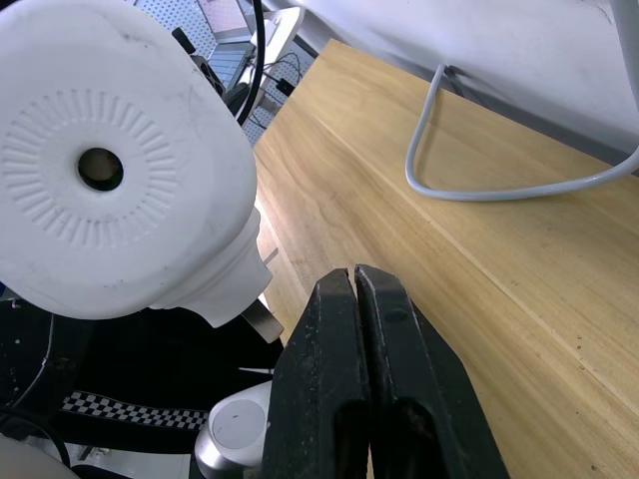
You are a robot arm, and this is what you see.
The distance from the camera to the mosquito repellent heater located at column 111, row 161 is 8.8cm.
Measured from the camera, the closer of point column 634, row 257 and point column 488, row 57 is point column 634, row 257.
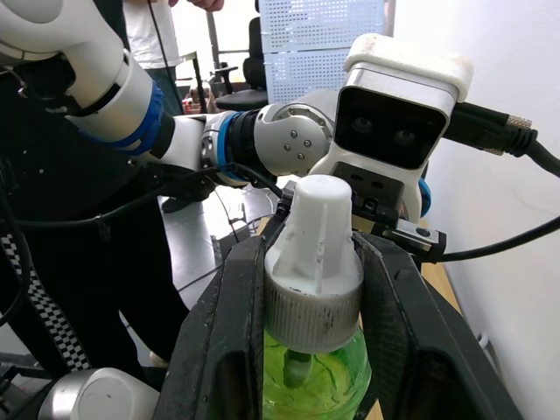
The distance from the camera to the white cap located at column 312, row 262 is 8.3cm.
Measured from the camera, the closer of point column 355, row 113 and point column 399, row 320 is point column 399, row 320.
